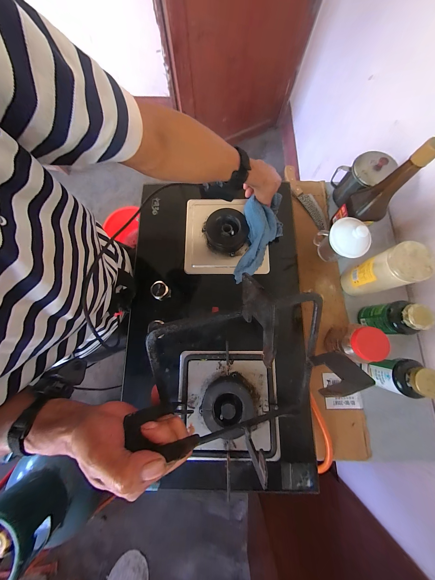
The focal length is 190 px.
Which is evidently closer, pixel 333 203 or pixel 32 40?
pixel 32 40

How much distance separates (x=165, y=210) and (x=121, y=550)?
177.4 centimetres

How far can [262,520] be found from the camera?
1037 mm

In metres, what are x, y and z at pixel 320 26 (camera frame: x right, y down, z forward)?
(0.520, -1.332, 0.958)

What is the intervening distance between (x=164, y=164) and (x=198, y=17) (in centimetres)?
126.9

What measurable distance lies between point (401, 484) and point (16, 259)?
1.246 meters

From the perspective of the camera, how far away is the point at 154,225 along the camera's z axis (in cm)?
84.8

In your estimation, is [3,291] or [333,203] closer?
[3,291]

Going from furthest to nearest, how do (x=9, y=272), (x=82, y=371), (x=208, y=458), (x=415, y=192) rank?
(x=415, y=192)
(x=208, y=458)
(x=82, y=371)
(x=9, y=272)

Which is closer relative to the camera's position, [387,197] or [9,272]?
[9,272]

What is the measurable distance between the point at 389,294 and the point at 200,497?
5.139 feet

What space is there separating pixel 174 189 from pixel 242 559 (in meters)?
2.024

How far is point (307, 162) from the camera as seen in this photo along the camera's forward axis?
132.6cm

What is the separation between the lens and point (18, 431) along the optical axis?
0.691 feet

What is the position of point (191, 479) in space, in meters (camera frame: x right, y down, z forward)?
(-0.054, 0.390, 0.390)

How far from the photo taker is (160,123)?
0.767ft

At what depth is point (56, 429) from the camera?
0.195 meters

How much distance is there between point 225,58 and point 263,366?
158.8 centimetres

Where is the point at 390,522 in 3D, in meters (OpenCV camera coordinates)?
(0.599, 0.806, 0.658)

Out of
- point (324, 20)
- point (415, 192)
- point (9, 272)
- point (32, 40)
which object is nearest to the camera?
point (32, 40)

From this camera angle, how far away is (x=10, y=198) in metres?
0.157

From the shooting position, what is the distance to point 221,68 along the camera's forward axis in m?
1.094

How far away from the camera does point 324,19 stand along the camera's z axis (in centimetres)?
93.4
